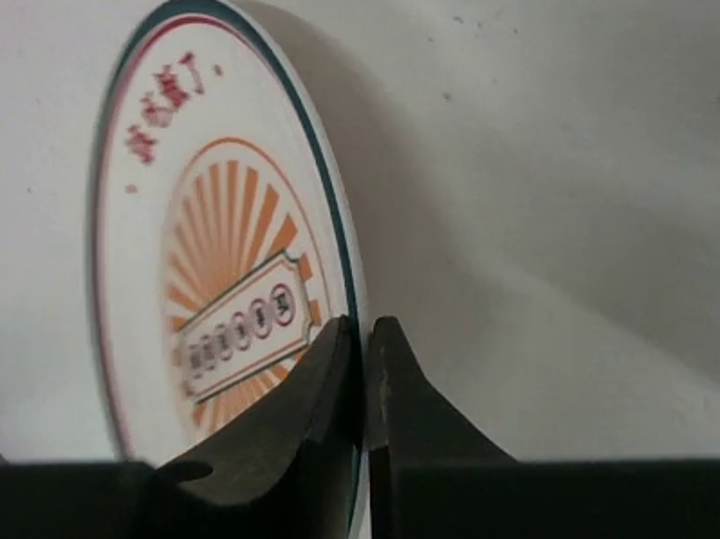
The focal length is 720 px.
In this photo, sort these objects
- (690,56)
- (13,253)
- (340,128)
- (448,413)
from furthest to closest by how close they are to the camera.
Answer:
(13,253) > (340,128) > (690,56) > (448,413)

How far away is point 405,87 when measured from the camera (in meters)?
0.171

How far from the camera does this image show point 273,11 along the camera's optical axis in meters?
0.192

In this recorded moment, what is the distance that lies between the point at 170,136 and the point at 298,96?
0.067 m

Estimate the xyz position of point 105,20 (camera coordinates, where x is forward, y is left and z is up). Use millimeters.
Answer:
(247, 88, 87)

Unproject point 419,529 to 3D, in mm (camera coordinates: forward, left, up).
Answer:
(32, -3, -12)

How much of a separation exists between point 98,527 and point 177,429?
0.236 metres

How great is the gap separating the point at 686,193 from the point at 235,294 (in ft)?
0.425

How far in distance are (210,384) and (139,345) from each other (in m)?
0.048

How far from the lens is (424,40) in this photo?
163mm

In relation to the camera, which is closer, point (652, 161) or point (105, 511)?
point (105, 511)

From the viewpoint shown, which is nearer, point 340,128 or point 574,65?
point 574,65

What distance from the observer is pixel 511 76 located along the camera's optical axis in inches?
5.93

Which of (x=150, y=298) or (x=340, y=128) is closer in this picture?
(x=340, y=128)

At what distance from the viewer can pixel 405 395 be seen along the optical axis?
0.100 meters

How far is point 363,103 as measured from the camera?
181 millimetres

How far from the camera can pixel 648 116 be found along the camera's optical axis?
13.4 centimetres

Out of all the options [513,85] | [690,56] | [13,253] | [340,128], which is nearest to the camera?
[690,56]

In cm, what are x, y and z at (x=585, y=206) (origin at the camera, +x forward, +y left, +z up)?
(14.8, -4.8, 1.3)

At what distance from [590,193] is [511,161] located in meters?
0.020

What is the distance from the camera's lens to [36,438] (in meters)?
0.420

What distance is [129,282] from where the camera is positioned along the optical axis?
0.265m

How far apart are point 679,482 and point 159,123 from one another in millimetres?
214
